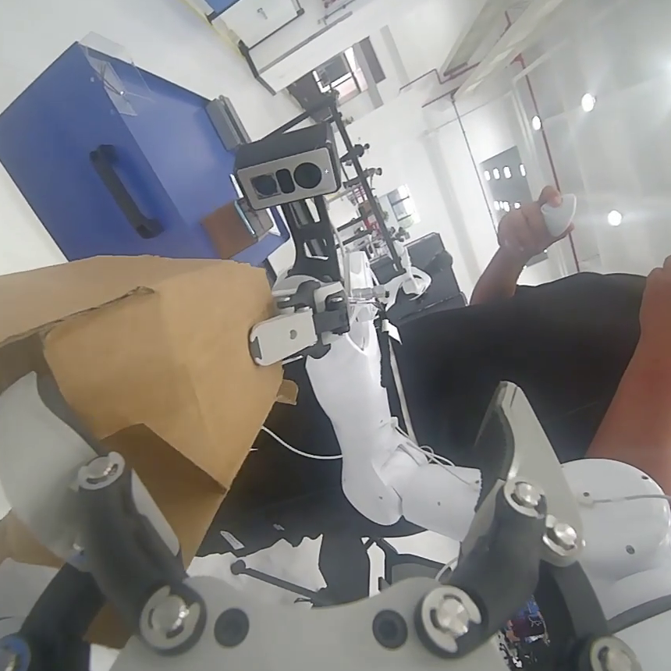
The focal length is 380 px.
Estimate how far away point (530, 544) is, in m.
0.07
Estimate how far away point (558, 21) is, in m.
4.90
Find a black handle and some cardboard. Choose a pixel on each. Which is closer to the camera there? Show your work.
Black handle: at (104, 156), depth ≈ 53.1 cm
Cardboard: at (142, 342), depth ≈ 12.0 cm
Comparison: 12.0 < 53.1
Closer: cardboard
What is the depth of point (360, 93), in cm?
613.3
